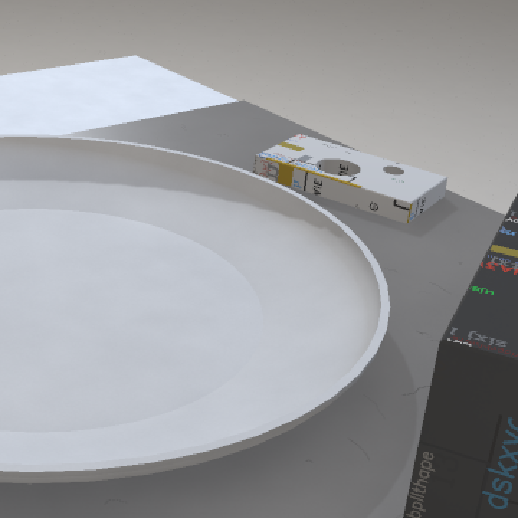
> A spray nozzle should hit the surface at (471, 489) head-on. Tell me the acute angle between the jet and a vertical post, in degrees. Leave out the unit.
90
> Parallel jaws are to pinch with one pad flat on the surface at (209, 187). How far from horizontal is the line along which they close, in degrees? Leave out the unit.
61
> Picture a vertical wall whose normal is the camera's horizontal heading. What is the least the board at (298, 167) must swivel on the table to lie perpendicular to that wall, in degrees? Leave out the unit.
62
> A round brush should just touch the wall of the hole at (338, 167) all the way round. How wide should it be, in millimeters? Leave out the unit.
24
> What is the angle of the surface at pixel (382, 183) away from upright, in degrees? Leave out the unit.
90
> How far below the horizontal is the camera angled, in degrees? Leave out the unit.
26
